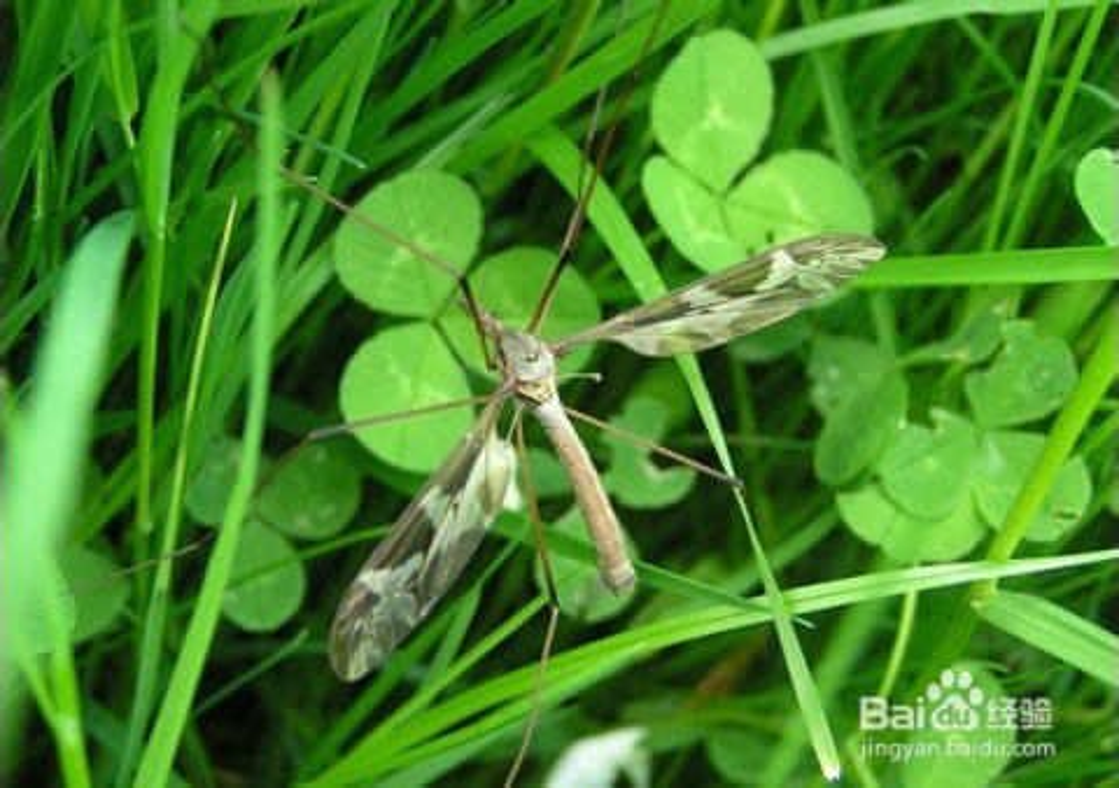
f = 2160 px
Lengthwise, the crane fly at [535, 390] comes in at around 51 millimetres.
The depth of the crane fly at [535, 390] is 166 millimetres.
